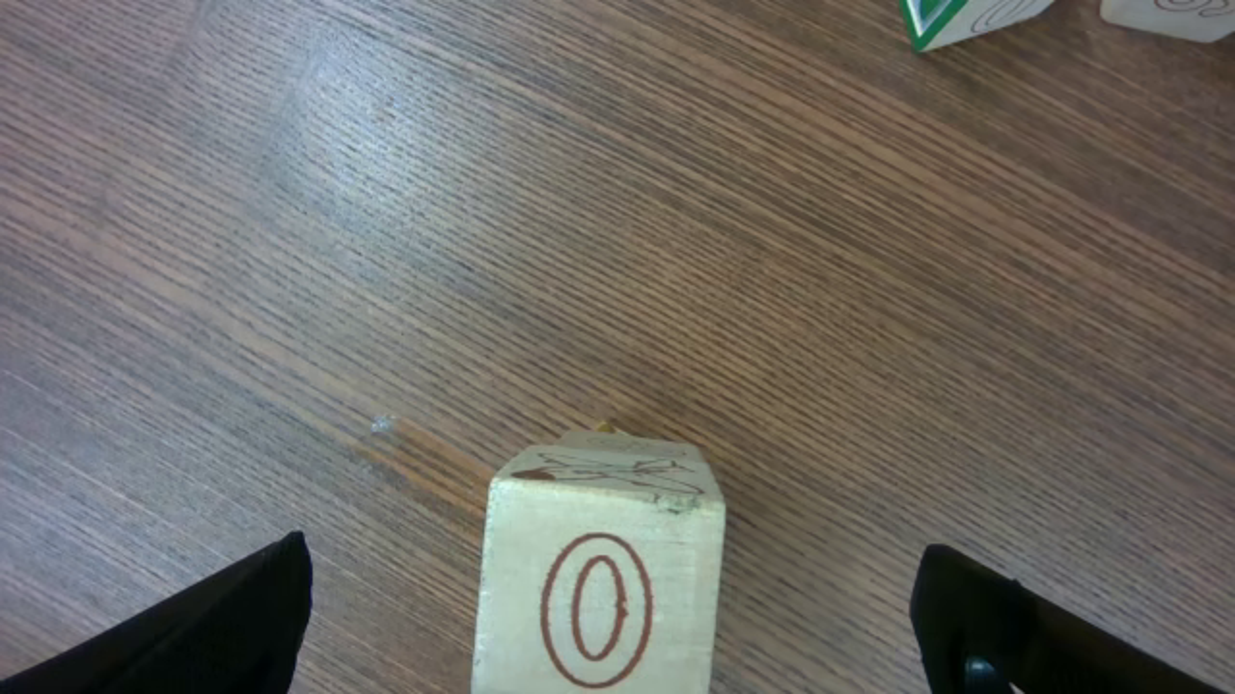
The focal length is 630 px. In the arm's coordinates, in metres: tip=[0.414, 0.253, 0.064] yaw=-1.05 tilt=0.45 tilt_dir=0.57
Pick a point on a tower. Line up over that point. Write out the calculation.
Tower: at (603, 587)
Where the gripper would land: (610, 574)
Error right in the image ≈ 0.000 m
Error up in the image ≈ 0.004 m
Image right, in the arm's axes = (cos(yaw), sin(yaw)) = (cos(-1.05), sin(-1.05)) = (0.498, -0.867)
Image up, in the arm's axes = (-sin(yaw), cos(yaw)) = (0.867, 0.498)
Move = error right * image right + error up * image up = 0.000 * (0.498, -0.867) + 0.004 * (0.867, 0.498) = (0.003, 0.002) m
New position = tip + move = (0.414, 0.253) + (0.003, 0.002) = (0.417, 0.255) m
Distance to move = sqrt(0.003^2 + 0.002^2) = 0.004 m
Lined up before the move (within 0.02 m)? 0.004 < 0.02, so yes
